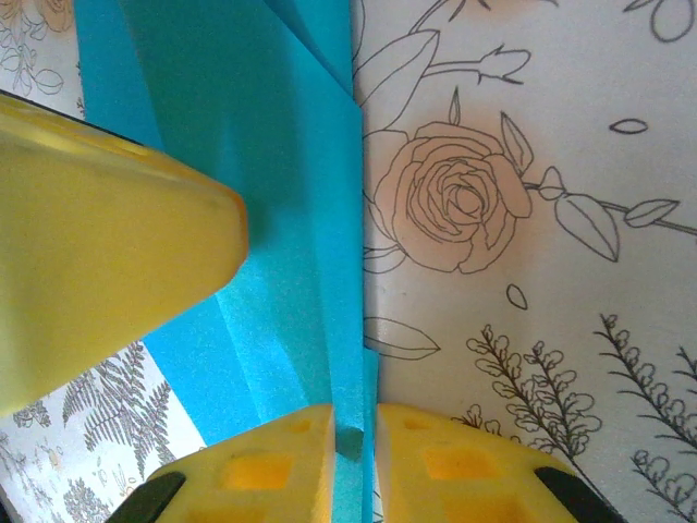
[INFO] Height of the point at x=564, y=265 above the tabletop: 0 cm
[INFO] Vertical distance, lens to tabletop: 7 cm
